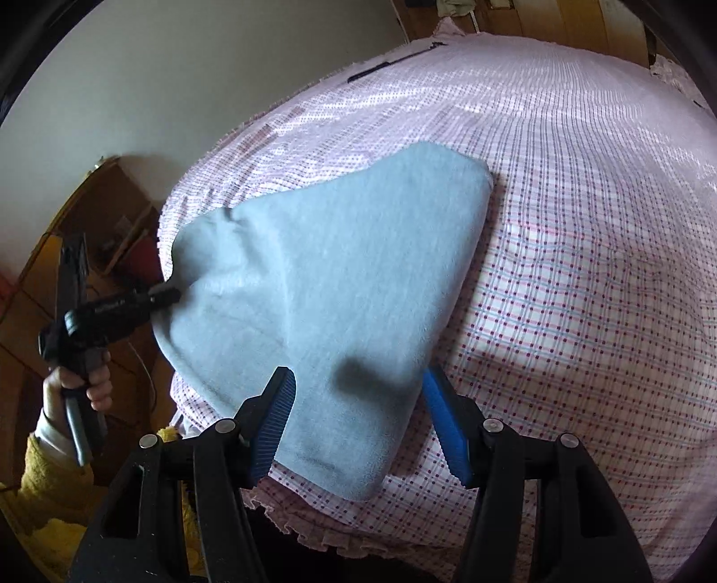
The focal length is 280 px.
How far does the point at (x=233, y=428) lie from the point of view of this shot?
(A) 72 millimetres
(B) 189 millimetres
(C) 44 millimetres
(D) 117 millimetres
(A) 72 millimetres
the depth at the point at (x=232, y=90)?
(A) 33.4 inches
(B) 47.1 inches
(B) 47.1 inches
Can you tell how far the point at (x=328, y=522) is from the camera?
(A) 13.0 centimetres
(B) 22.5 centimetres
(A) 13.0 centimetres
